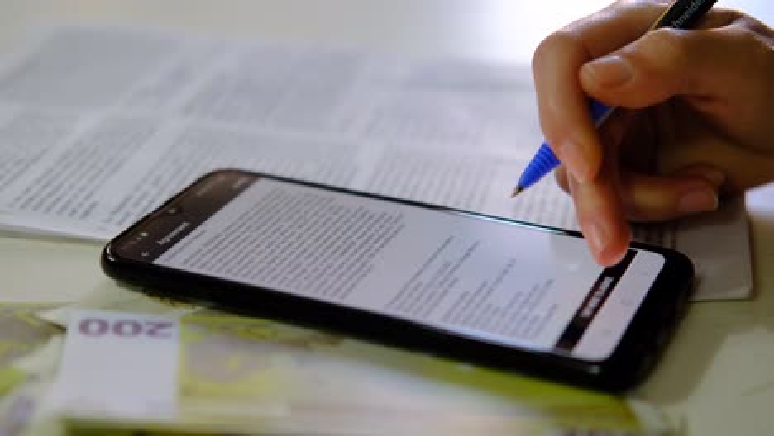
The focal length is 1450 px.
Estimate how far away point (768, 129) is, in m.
0.429
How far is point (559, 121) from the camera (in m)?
0.395
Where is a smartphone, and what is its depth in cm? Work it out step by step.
Pixel: (409, 274)
Opposite edges: (126, 230), (677, 319)
Size in pixels = √((677 - 126)² + (319 - 230)²) = 558 px
Actual size ≈ 14.8 cm
Depth = focal length × actual size / size in pixels = 1450 × 14.8 / 558 = 38.5 cm
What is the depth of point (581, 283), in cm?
38.0
